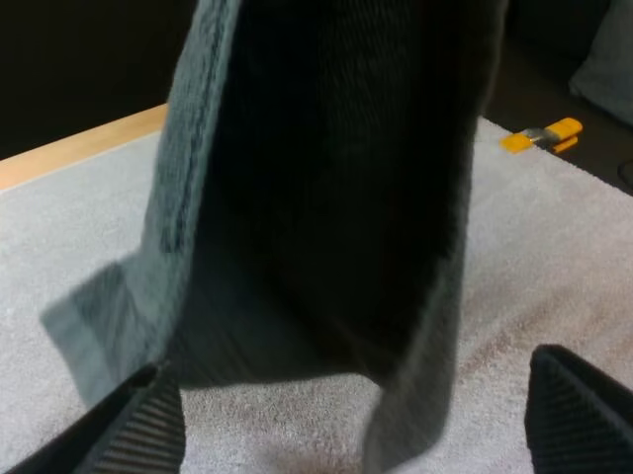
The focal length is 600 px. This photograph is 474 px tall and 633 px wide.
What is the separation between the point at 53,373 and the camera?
453 millimetres

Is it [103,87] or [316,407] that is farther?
[103,87]

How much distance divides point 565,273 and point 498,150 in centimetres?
18.6

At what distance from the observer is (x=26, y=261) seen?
52.8 centimetres

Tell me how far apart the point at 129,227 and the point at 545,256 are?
39.2 cm

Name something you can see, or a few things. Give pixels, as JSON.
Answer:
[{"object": "raised towel", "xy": [316, 198]}]

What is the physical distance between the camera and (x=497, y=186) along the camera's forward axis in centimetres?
64.0

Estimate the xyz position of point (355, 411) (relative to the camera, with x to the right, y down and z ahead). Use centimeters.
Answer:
(2.0, 12.1, 44.5)

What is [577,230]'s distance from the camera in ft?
1.971

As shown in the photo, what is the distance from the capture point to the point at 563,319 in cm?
52.1

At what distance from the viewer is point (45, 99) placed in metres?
0.729

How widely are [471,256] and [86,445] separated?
51.9 centimetres

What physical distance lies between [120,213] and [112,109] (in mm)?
229

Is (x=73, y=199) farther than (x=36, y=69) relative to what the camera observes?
No

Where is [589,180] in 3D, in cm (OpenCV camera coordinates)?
(28.4, -7.4, 65.8)

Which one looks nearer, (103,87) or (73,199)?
(73,199)

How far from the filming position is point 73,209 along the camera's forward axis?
22.73 inches

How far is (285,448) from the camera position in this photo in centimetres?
42.2
